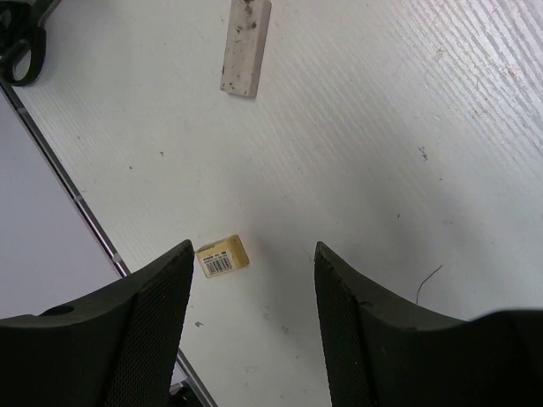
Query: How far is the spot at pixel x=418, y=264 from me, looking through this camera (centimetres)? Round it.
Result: 20 cm
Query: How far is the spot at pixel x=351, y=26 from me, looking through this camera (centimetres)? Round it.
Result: 18 cm
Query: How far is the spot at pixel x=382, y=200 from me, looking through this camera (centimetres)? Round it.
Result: 20 cm
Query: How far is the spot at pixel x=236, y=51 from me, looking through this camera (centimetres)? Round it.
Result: 20 cm
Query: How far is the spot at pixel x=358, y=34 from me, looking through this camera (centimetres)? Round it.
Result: 18 cm
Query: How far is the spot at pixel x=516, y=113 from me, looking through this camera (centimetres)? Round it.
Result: 16 cm
